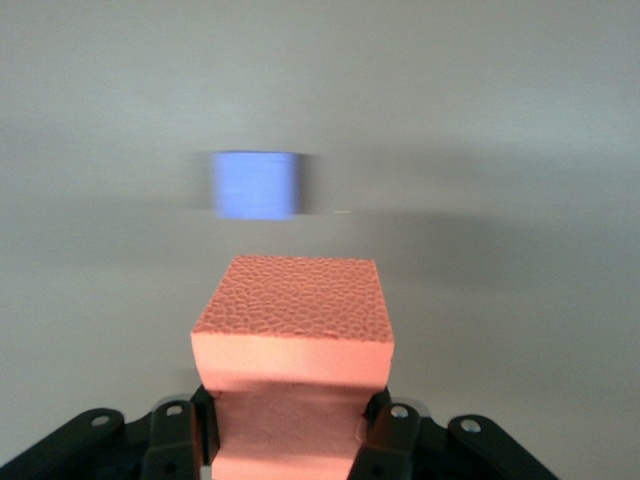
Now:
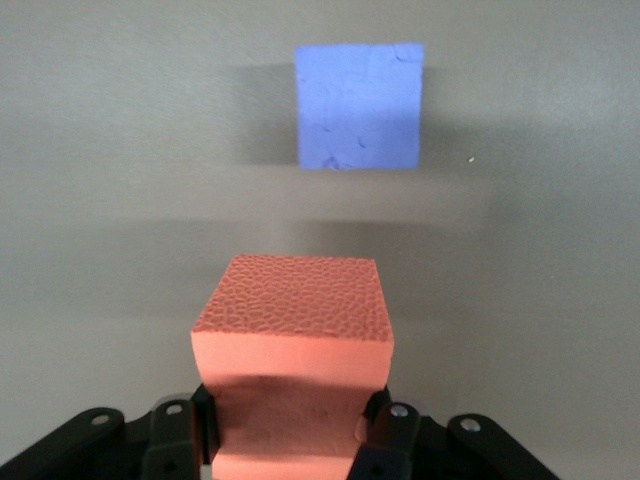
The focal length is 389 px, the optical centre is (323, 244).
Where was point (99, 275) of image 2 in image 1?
[110, 274]
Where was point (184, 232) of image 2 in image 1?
[165, 250]
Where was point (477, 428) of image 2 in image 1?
on the gripper
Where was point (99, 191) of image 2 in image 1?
[113, 222]
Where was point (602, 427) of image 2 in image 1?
[454, 402]
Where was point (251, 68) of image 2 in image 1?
[208, 153]
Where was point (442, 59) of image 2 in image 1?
[324, 151]
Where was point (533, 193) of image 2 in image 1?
[389, 235]
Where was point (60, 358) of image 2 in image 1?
[82, 328]
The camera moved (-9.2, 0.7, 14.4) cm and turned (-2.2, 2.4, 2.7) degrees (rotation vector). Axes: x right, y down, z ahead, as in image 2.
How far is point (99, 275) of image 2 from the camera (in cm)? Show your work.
In image 1: (110, 274)
Lens distortion: small
With the camera's turn undone = (110, 274) rotated by (2.2, -2.4, -2.7) degrees = (90, 270)
Shift in x = 90 - 99 = -9 px, too small to triangulate
Estimated depth ≈ 27.3 cm
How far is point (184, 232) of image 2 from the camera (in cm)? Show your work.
In image 1: (165, 250)
Lens distortion: small
With the camera's turn undone = (165, 250) rotated by (2.2, -2.4, -2.7) degrees = (146, 243)
Shift in x = 146 - 184 = -38 px
Pixels from centre = 146 - 323 = -177 px
Depth = (focal length · move right - pixels from centre · move ahead) / shift = (389 · (-9.2) - (-177) · 14.4) / (-38) = (-3578.8 - (-2548.8)) / (-38) = -1030 / (-38) = 27.1 cm
